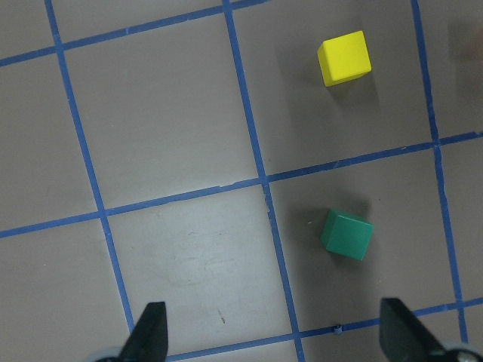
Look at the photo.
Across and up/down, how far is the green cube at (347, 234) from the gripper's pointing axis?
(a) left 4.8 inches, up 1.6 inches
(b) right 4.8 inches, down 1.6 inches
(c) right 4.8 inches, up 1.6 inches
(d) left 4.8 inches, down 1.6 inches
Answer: b
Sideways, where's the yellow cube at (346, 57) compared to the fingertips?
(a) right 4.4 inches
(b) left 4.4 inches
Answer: a
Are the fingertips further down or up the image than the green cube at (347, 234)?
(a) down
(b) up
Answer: a
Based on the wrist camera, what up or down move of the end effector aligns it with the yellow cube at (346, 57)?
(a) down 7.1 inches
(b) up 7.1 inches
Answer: b
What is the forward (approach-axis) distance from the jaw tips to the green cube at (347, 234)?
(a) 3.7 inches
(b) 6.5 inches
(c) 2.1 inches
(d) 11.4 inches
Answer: d
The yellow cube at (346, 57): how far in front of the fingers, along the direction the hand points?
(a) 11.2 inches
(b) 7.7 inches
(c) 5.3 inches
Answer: a
